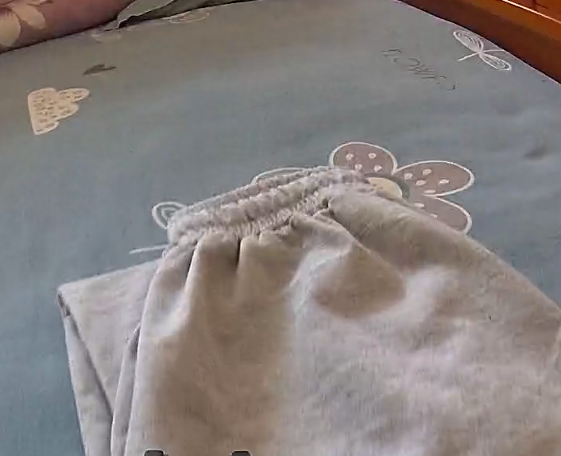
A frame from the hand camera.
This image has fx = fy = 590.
Which one is closer up, the spot at pixel (402, 178) or the spot at pixel (475, 97)? The spot at pixel (402, 178).
Is the spot at pixel (31, 423) less than 40 cm out from the lens? (yes/no) Yes.
Which has the larger distance to the camera, the spot at pixel (164, 143) or the spot at pixel (169, 71)? The spot at pixel (169, 71).
Find the distance between the spot at pixel (164, 143) and the spot at pixel (265, 44). Answer in cm. No need to be exact. 21 cm.
Camera-to-spot at pixel (265, 44) range in cm? No need to be exact. 59 cm.
At what distance from the camera does the spot at pixel (439, 412) appear in cm? No need to be exact. 17 cm.
